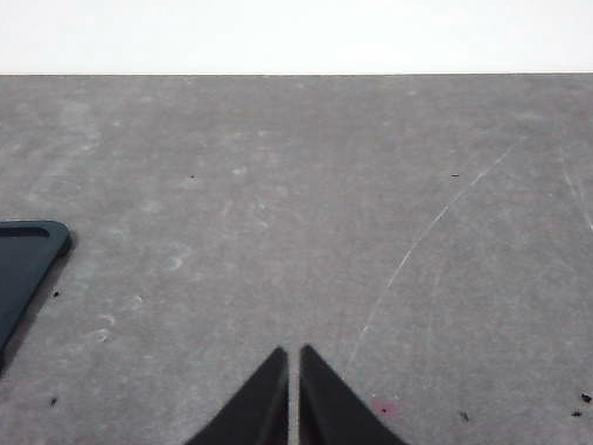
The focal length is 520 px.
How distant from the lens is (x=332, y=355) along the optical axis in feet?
0.899

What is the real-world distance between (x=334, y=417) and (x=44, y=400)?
213 mm

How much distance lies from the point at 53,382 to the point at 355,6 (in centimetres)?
54.6

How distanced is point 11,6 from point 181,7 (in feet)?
0.679

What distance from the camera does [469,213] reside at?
39.6cm

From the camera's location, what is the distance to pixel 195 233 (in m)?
0.373

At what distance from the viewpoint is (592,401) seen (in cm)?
25.0

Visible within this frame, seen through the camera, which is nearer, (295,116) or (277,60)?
(295,116)

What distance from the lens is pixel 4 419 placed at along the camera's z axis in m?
0.240

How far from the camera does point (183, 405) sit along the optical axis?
0.809 ft

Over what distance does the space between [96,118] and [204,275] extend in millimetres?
307

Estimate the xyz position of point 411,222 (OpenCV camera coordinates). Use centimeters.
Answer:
(8.4, 0.0, 38.5)

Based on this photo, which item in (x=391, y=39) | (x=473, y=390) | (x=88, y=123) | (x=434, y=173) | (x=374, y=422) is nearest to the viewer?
(x=374, y=422)

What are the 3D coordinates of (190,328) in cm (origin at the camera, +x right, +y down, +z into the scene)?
(-5.9, 5.9, 29.1)

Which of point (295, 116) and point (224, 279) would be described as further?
point (295, 116)

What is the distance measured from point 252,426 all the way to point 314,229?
29.5 centimetres

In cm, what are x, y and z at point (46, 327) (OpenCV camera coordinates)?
(-14.0, 5.9, 29.2)

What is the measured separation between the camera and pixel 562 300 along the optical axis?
1.022ft

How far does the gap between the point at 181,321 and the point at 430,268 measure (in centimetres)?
15.9

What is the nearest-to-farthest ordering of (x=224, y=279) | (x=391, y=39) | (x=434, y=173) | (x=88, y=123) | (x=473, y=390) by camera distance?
(x=473, y=390), (x=224, y=279), (x=434, y=173), (x=88, y=123), (x=391, y=39)

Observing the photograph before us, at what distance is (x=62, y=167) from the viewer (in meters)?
0.461

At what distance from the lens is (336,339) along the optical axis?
11.18 inches

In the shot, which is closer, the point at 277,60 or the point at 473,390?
the point at 473,390
